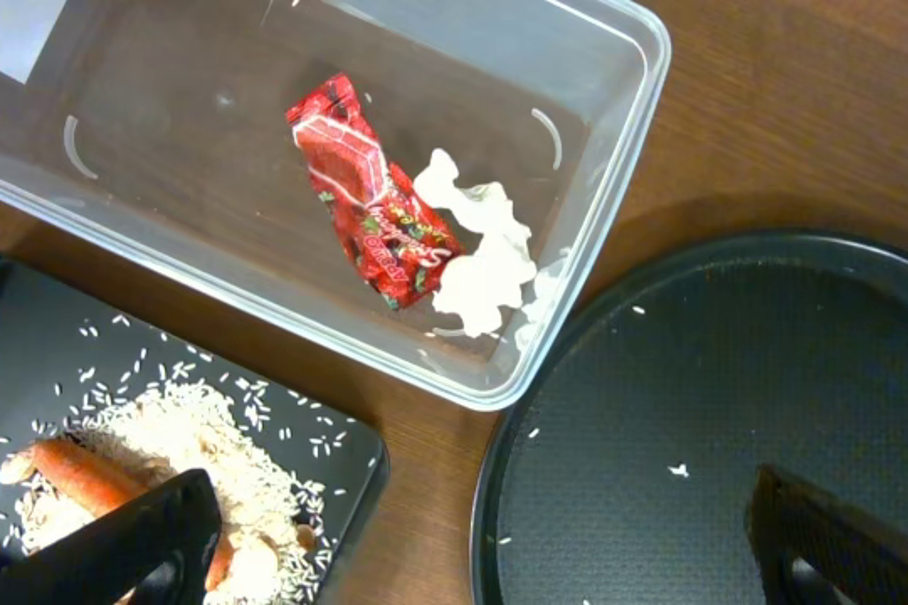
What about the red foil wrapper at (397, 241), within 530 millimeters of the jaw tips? Yes
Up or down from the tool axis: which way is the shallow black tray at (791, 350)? Move down.
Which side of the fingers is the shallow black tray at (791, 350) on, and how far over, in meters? About 0.182 meters to the right, I think.
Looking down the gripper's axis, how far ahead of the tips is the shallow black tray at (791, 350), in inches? Roughly 8.3 inches ahead of the tips.
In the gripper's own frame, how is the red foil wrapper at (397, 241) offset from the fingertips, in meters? It's 0.051 meters to the left, 0.033 meters down and 0.226 meters forward.
